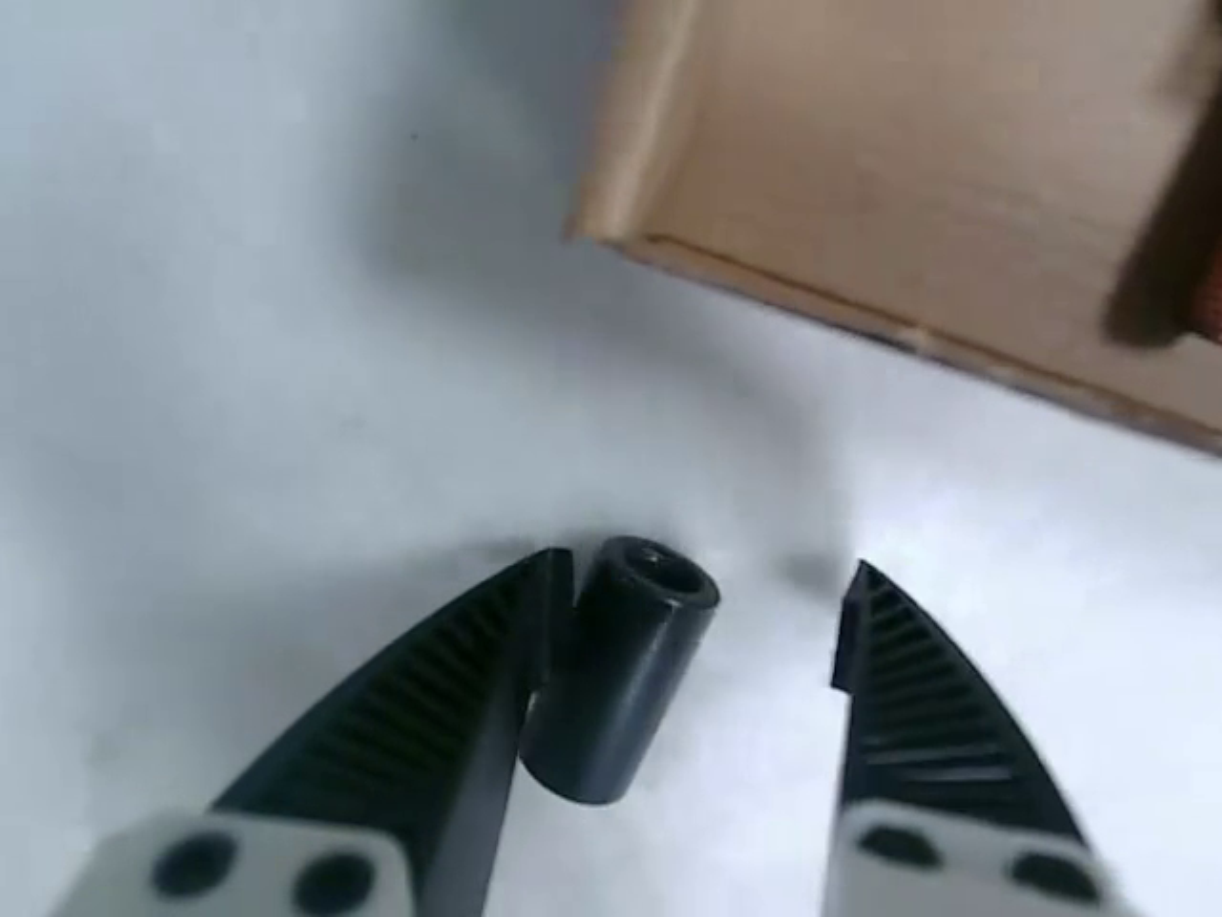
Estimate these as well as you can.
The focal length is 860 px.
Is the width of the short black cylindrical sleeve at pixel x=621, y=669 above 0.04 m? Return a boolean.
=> False
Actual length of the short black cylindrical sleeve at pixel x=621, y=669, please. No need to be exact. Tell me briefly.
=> Roughly 0.04 m at its longest.
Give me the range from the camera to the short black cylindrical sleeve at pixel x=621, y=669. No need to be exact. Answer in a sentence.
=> The short black cylindrical sleeve at pixel x=621, y=669 sits about 0.12 m away.
